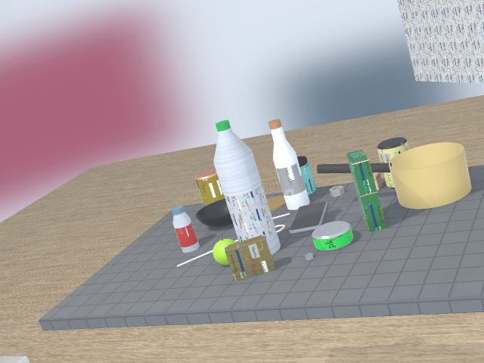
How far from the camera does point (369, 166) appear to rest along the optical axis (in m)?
1.52

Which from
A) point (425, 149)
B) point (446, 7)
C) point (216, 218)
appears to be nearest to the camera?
point (425, 149)

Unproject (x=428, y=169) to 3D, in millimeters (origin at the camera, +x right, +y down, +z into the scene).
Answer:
(403, -27, 1566)

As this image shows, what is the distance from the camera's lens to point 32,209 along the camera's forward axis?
6.86m

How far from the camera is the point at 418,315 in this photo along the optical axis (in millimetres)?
2989

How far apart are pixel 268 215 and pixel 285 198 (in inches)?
10.14

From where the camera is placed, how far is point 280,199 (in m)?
1.95

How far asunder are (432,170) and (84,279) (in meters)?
3.41

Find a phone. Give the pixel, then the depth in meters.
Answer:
(308, 217), 1.743 meters

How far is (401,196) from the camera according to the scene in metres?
1.64

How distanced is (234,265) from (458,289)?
0.48 meters

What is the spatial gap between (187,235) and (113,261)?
24.7 centimetres

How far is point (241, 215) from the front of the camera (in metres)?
1.58

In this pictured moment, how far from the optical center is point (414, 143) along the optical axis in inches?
207.49

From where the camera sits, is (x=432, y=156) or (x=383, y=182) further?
(x=383, y=182)

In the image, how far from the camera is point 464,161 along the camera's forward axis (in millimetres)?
1602

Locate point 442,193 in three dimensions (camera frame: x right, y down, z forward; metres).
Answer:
(0.436, 0.026, 1.581)

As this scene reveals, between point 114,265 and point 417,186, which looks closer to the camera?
point 417,186
